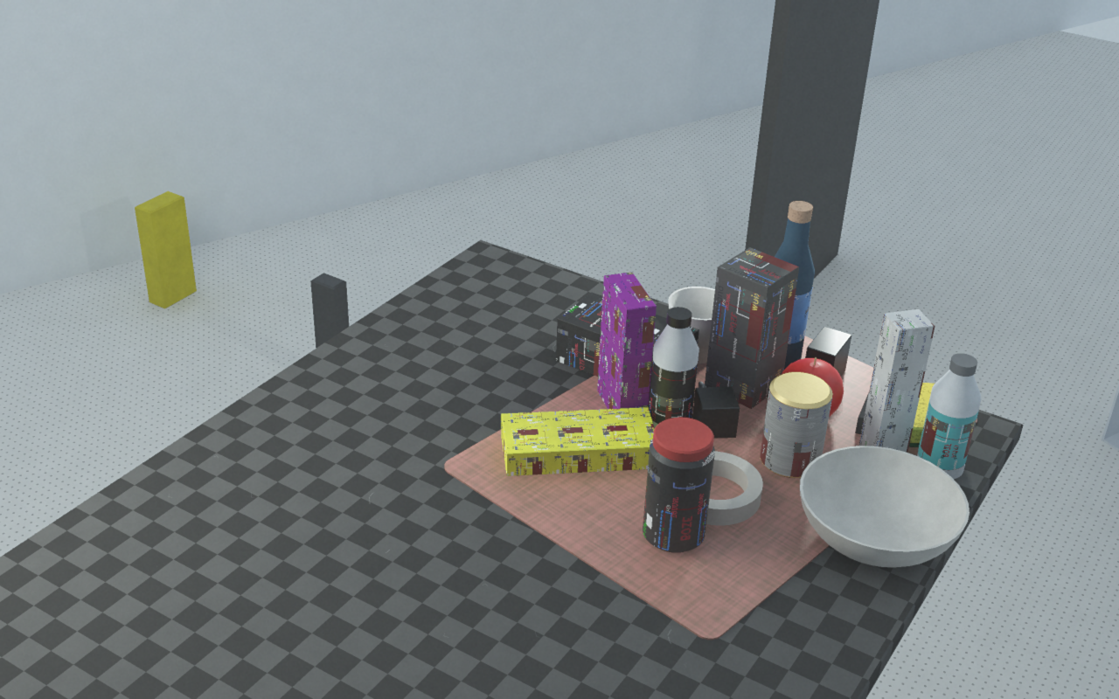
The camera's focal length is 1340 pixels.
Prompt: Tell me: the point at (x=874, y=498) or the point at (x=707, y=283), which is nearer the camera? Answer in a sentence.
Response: It's the point at (x=874, y=498).

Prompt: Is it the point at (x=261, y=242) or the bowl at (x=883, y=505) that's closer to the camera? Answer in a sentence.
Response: The bowl at (x=883, y=505) is nearer.

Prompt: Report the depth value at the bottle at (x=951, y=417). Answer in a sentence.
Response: I'd say 5.2 ft.

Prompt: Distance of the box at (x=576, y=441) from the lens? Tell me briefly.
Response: Approximately 5.3 ft.

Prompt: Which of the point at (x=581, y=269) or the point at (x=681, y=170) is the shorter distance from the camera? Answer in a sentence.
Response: The nearer one is the point at (x=581, y=269).

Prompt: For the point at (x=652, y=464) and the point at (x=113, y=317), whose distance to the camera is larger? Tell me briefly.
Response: Looks like the point at (x=113, y=317).

